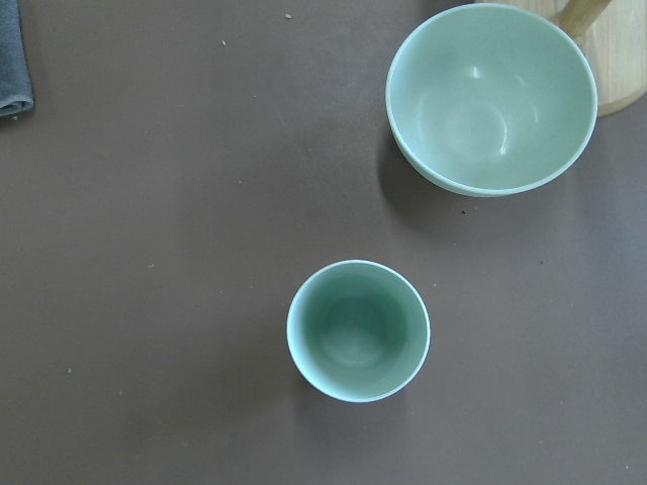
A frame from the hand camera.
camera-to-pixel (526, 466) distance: 31.2 cm
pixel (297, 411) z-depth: 32.6 cm
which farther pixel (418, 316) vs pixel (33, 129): pixel (33, 129)
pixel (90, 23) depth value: 39.1 cm
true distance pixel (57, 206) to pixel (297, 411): 24.2 cm
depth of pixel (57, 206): 36.3 cm
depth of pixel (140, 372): 33.6 cm
